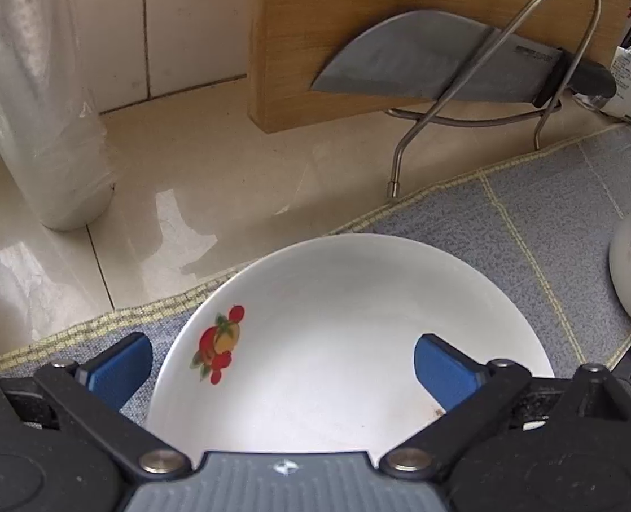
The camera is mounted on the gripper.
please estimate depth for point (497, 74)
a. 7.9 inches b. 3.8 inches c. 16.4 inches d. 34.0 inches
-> a
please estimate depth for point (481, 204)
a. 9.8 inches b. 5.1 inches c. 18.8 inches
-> a
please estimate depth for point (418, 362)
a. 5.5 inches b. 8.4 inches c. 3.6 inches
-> a
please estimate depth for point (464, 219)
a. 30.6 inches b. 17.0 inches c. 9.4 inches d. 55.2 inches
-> c
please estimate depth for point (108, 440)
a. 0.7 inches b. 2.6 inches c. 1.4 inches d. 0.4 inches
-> b
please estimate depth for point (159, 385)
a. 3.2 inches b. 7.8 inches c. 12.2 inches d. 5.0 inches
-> d
